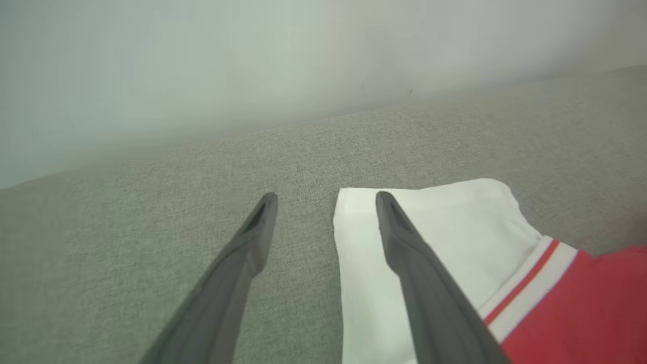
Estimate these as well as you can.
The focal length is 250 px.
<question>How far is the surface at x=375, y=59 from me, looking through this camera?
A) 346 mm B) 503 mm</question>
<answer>A</answer>
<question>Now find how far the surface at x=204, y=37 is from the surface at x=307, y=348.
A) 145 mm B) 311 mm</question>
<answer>B</answer>
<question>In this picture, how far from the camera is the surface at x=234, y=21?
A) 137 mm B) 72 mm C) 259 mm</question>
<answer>C</answer>
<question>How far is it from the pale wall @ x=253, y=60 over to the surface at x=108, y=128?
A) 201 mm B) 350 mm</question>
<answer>A</answer>
